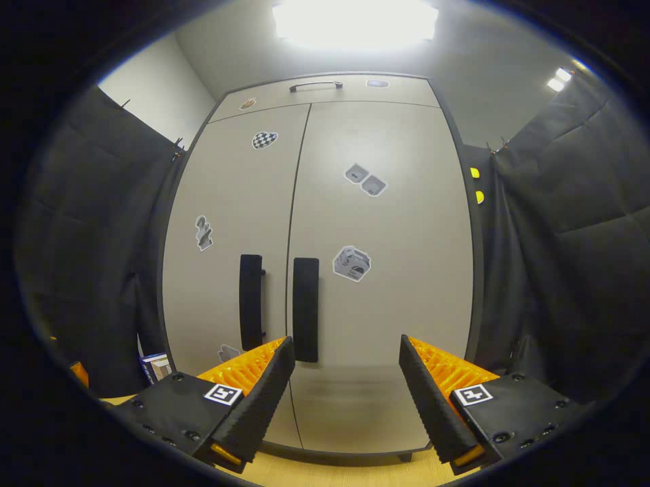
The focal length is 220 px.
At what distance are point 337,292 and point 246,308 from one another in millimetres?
113

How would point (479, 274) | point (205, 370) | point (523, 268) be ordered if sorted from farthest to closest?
point (523, 268) > point (205, 370) > point (479, 274)

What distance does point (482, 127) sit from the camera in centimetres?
88.2

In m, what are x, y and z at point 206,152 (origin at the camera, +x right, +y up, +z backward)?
(-0.233, 0.198, -0.343)

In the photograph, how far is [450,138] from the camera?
0.269 metres

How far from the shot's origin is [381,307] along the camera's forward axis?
9.55 inches

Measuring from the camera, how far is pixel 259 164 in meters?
0.312

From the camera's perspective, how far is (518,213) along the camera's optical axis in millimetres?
658

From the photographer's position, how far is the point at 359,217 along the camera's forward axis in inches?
10.57

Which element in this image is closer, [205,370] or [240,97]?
[205,370]

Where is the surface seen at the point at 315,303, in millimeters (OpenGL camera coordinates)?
(-12, -73, -228)

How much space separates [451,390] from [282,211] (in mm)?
280

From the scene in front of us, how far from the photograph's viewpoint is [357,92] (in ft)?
1.049

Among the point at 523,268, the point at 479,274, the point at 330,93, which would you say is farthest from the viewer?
the point at 523,268

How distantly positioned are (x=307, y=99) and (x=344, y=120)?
0.113 meters

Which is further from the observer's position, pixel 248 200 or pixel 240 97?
pixel 240 97

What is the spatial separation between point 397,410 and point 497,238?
894 mm

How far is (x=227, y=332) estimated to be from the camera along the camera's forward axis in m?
0.272

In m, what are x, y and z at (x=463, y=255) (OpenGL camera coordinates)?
(0.174, -0.016, -0.235)

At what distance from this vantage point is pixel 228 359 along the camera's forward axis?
0.266m

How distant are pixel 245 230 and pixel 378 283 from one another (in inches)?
7.72

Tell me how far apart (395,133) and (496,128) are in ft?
3.827

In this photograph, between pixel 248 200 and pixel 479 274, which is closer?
pixel 479 274
